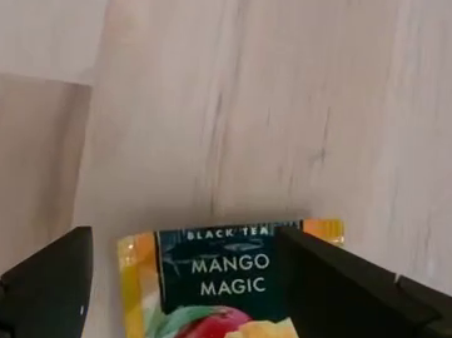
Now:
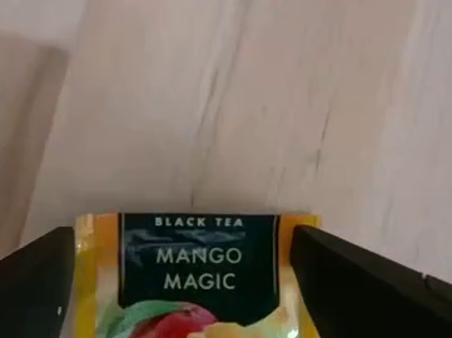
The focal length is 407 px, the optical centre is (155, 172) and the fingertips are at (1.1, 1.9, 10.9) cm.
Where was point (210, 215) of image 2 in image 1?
[236, 225]
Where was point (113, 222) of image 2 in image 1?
[150, 240]
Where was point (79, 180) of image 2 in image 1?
[111, 197]
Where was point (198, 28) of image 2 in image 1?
[200, 54]
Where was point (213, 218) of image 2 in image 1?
[240, 228]
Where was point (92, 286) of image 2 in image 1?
[137, 296]
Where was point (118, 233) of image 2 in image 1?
[155, 249]
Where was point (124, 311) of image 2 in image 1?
[167, 316]
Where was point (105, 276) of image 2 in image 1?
[148, 287]
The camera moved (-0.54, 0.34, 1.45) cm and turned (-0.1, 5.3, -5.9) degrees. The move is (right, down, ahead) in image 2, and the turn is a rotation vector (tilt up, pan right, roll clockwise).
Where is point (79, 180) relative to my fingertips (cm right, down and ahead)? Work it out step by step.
Same point in image 1: (111, 197)
Lens distortion: small
Corrected for the turn = (111, 197) rotated by (0.1, -5.3, 5.9) degrees = (70, 190)
Shift in y = 190 - 180 = 10 px
Pixels from centre = 190 - 172 = 18 px
Depth = (focal length * move down - pixels from centre * move ahead) / shift = (407 * 0.34 - 18 * 1.45) / 10 = (138.38 - 26.1) / 10 = 112.28 / 10 = 11.2 cm
Right of the camera = (x - centre x) * depth / focal length = (79 - 155) * 11.2 / 407 = -2.1 cm
Down from the camera = (y - centre y) * depth / focal length = (180 - 172) * 11.2 / 407 = 0.2 cm
Offset = (right, down, depth) - fingertips = (-2.1, 0.2, 11.2) - (1.1, 1.9, 10.9) = (-3.2, -1.7, 0.3) cm
Between the fingers? maybe
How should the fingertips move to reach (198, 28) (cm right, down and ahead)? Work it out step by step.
Same point in image 1: (200, 54)
Lens distortion: small
Corrected for the turn = (200, 54) rotated by (0.1, -5.3, 5.9) degrees = (174, 57)
Shift in y = 57 - 28 = 29 px
Pixels from centre = 57 - 172 = -115 px
Depth = (focal length * move down - pixels from centre * move ahead) / shift = (407 * 0.34 - (-115) * 1.45) / 29 = (138.38 - (-166.75)) / 29 = 305.13 / 29 = 10.5 cm
Right of the camera = (x - centre x) * depth / focal length = (198 - 155) * 10.5 / 407 = 1.1 cm
Down from the camera = (y - centre y) * depth / focal length = (28 - 172) * 10.5 / 407 = -3.7 cm
Offset = (right, down, depth) - fingertips = (1.1, -3.7, 10.5) - (1.1, 1.9, 10.9) = (0.0, -5.6, -0.4) cm
Between the fingers? no
